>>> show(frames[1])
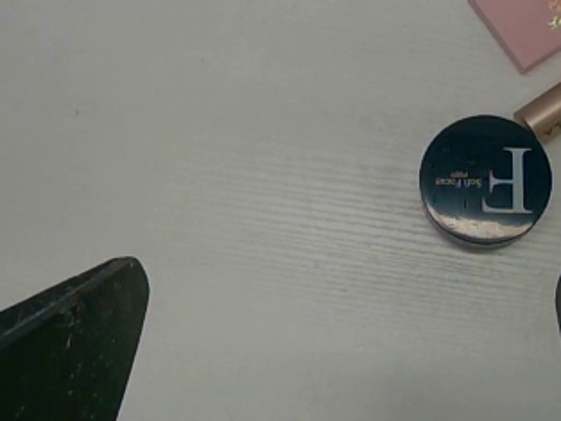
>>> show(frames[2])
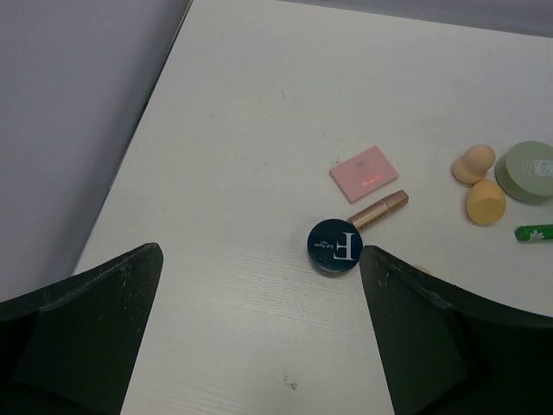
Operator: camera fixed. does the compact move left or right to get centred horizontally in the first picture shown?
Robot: left
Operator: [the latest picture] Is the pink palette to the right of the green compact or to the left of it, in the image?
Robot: left
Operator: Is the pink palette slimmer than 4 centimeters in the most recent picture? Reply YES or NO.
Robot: NO
